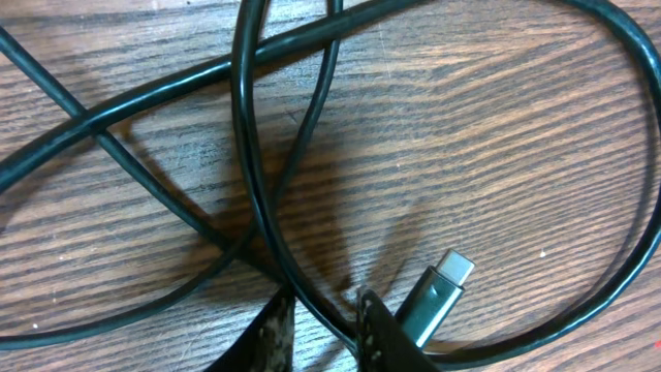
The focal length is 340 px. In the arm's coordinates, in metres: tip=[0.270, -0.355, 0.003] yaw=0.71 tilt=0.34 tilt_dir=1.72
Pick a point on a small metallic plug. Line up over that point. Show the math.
Small metallic plug: at (435, 295)
Where the gripper would land: (323, 292)
Gap right in the image ≈ 0.026 m
Gap up in the image ≈ 0.008 m
Image right, in the arm's axes = (cos(yaw), sin(yaw)) = (cos(0.71), sin(0.71)) = (0.758, 0.652)
Image up, in the arm's axes = (-sin(yaw), cos(yaw)) = (-0.652, 0.758)
Move = gap right × image right + gap up × image up = 0.026 × (0.758, 0.652) + 0.008 × (-0.652, 0.758) = (0.014, 0.023) m
New position = tip + move = (0.270, -0.355) + (0.014, 0.023) = (0.284, -0.332) m
Distance to move = √(0.014² + 0.023²) = 0.027 m
Lined up before the move (within 0.02 m)? 0.027 ≥ 0.02, so no
